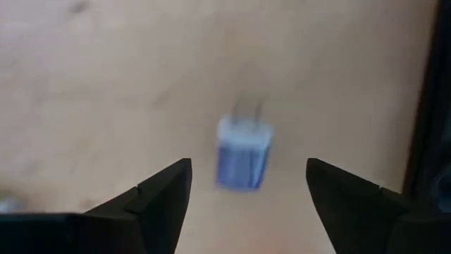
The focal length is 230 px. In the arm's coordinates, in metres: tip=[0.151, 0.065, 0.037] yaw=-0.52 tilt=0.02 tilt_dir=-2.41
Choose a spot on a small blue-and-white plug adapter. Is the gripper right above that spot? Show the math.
Small blue-and-white plug adapter: pixel (244, 153)
Where the gripper would land: (246, 151)
Offset right in the picture: about -0.001 m
Offset up in the picture: about 0.000 m
Picture right, in the arm's axes = (cos(yaw), sin(yaw)) = (cos(-0.52), sin(-0.52)) = (0.868, -0.497)
Picture up, in the arm's axes = (-sin(yaw), cos(yaw)) = (0.497, 0.868)
Move = offset right * picture right + offset up * picture up = -0.001 * (0.868, -0.497) + 0.000 * (0.497, 0.868) = (-0.001, 0.000) m
New position = tip + move = (0.151, 0.065) + (-0.001, 0.000) = (0.150, 0.065) m
Distance to move = sqrt((-0.001)^2 + 0.000^2) = 0.001 m
Lined up (within 0.02 m)? 0.001 < 0.02, so yes
